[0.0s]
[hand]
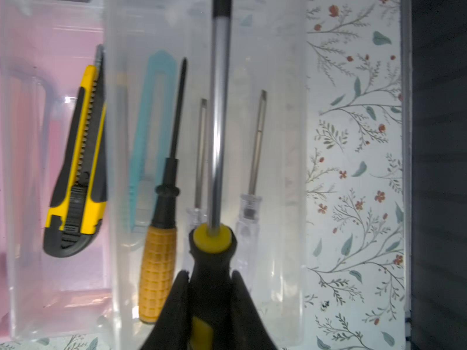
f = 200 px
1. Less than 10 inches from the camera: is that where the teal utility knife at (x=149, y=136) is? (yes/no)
yes
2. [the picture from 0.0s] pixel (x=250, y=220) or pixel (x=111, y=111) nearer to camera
pixel (x=111, y=111)
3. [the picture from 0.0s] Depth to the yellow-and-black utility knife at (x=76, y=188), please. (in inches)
5.3 inches
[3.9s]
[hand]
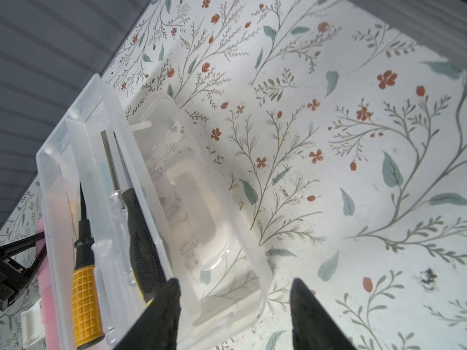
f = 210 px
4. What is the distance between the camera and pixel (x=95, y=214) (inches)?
7.8 inches
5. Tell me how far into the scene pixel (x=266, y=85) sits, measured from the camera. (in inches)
10.4 inches
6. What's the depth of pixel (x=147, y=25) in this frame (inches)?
16.0 inches
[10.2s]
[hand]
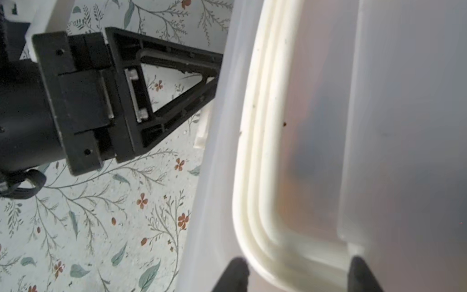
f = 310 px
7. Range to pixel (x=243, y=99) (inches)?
5.6 inches
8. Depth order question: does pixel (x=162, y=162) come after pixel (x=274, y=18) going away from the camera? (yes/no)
yes
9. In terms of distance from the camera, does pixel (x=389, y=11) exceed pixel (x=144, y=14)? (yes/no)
no
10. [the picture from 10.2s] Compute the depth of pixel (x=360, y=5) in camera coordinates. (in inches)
4.2 inches
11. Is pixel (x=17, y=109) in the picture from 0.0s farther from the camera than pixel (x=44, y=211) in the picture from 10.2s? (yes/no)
no
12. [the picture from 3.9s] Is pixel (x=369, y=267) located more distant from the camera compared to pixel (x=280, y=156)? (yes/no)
no
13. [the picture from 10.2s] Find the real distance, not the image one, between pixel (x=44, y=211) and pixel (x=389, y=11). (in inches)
17.8 inches
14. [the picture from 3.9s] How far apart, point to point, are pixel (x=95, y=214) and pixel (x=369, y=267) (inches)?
10.1 inches
